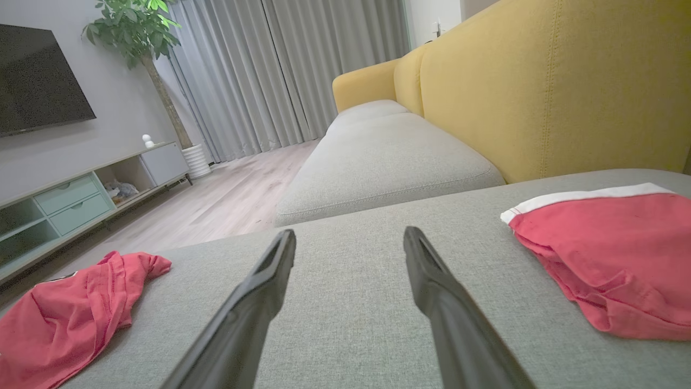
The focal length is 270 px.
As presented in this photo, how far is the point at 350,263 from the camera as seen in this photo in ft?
0.998

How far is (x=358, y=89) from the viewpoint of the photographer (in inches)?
107.47

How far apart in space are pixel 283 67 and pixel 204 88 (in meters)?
1.107

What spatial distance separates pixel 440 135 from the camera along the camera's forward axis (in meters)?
0.861

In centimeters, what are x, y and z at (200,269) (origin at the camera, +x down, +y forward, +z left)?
(11.1, 38.8, 21.5)

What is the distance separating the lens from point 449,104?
997 millimetres

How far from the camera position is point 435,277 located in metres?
0.079

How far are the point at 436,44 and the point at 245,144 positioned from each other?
324.7 cm

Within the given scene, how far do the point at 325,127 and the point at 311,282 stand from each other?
11.799ft

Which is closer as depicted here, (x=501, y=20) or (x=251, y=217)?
(x=501, y=20)

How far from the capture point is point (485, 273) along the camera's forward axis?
0.246 metres

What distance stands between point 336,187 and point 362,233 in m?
0.302

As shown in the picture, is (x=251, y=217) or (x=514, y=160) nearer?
(x=514, y=160)

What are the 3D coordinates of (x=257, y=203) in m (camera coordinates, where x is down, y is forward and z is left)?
(0.066, 1.841, 0.600)

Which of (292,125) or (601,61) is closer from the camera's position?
(601,61)

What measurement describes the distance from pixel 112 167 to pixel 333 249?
2982 millimetres

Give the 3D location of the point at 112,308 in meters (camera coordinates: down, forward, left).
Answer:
(0.129, 0.287, 0.264)

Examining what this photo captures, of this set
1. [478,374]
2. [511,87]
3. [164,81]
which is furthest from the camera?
[164,81]

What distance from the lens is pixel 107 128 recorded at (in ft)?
8.168

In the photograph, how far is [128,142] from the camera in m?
2.668

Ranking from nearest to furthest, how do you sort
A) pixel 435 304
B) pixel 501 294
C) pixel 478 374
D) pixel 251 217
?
pixel 478 374 < pixel 435 304 < pixel 501 294 < pixel 251 217

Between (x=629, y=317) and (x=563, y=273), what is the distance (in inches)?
2.06

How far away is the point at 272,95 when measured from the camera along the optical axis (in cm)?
363.0
